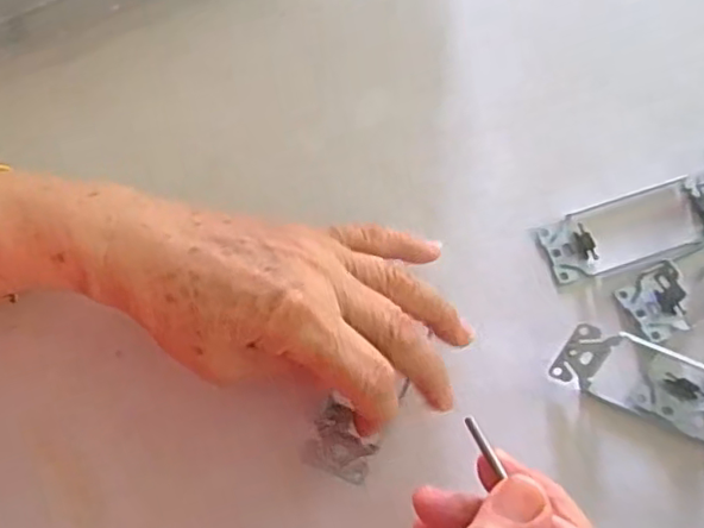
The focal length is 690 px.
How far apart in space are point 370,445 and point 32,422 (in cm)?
17.5

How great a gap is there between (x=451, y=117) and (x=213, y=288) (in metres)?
0.194

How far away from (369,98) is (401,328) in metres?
0.156

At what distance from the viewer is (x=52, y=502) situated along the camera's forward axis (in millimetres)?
324

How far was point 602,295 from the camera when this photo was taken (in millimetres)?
390

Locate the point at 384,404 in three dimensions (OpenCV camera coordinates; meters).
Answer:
(0.013, 0.060, 0.296)

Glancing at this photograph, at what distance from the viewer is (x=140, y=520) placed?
323mm

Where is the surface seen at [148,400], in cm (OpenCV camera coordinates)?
(-10.6, 7.1, 34.1)

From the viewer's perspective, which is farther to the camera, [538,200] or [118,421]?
[538,200]

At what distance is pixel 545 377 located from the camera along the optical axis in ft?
1.222

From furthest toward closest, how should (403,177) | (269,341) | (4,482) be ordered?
1. (403,177)
2. (4,482)
3. (269,341)

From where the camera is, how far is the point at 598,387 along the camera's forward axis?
1.216ft

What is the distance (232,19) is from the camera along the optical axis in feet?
1.343

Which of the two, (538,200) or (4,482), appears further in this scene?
(538,200)

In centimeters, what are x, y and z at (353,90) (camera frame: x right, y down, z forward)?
(-0.1, -9.9, 40.3)

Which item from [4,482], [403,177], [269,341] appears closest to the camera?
[269,341]

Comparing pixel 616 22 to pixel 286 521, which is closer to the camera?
pixel 286 521

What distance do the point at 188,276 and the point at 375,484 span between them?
13.5cm

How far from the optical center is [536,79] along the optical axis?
428mm

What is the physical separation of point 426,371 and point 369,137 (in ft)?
0.472

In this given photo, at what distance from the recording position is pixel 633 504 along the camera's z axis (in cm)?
36.1

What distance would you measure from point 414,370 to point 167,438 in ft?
0.423

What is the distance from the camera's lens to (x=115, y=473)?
1.084 feet
